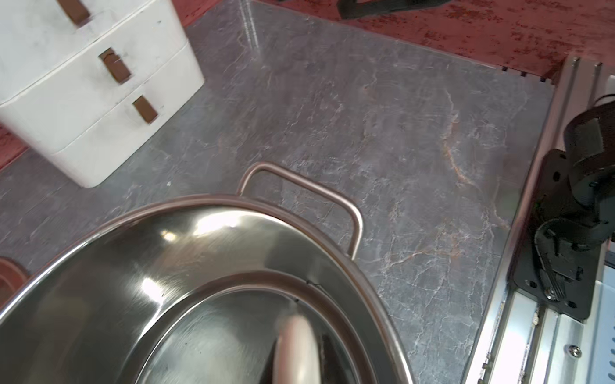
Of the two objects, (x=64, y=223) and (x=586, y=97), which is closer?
(x=64, y=223)

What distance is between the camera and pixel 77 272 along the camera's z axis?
0.21 metres

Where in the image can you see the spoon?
(295,377)

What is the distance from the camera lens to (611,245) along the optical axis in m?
0.34

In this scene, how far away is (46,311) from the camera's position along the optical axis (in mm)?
202

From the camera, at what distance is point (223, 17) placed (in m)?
0.66

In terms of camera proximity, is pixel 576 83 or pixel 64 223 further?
pixel 576 83

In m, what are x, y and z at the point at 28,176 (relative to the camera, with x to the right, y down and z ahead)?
(-0.453, -0.023, 0.471)

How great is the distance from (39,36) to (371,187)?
0.43m

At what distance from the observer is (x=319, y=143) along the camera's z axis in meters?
0.45

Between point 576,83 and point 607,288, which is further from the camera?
point 576,83

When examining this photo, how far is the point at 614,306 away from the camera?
30.6cm

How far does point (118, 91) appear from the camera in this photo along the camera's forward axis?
1.360ft

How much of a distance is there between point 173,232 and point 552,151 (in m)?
0.47

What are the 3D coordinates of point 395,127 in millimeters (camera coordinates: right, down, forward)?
(134, -94, 456)

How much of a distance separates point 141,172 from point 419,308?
427 millimetres

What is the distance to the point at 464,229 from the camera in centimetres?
36.4

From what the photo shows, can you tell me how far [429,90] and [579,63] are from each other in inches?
9.78
